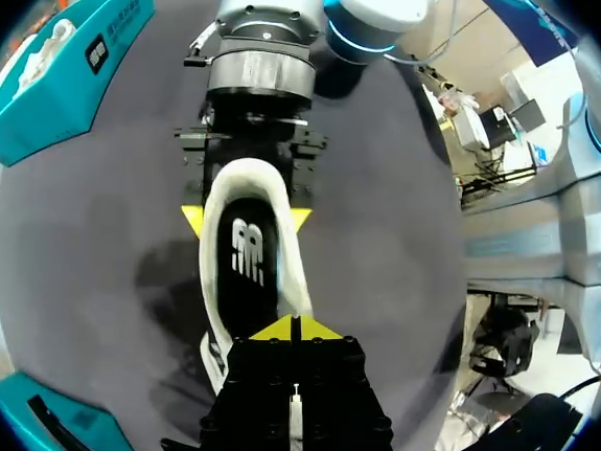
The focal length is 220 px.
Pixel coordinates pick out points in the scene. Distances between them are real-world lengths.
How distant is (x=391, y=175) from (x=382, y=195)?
0.04 m

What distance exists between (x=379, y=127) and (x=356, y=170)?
0.10 meters

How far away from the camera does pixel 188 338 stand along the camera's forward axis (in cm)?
19.9

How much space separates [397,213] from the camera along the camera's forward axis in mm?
302

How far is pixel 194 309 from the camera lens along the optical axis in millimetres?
207

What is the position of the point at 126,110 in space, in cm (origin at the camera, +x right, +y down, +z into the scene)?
(-24.4, -16.6, 20.8)

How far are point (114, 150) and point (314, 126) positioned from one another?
27.6cm

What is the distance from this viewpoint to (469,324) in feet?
4.60

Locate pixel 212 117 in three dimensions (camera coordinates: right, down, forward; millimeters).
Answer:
(-75, -93, 164)

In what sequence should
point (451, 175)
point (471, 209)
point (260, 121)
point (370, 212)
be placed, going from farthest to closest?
1. point (471, 209)
2. point (451, 175)
3. point (370, 212)
4. point (260, 121)

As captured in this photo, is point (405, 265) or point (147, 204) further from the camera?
point (405, 265)

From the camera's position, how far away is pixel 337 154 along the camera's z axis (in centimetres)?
28.6

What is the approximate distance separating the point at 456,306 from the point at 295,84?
0.43 meters

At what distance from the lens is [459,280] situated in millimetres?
331

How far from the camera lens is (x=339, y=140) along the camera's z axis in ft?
0.96

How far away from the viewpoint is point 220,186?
0.455 feet

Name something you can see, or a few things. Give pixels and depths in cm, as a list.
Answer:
- dark insole [248,273]: 19.9 cm

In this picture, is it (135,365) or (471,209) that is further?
(471,209)
